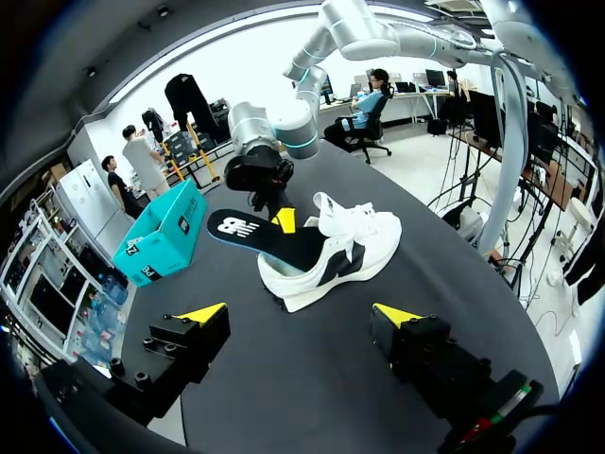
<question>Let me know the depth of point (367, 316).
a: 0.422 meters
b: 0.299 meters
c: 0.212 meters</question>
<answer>b</answer>
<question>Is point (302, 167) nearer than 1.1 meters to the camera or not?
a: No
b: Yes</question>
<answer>b</answer>
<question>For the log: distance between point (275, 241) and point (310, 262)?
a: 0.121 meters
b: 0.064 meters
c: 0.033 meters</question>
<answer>b</answer>
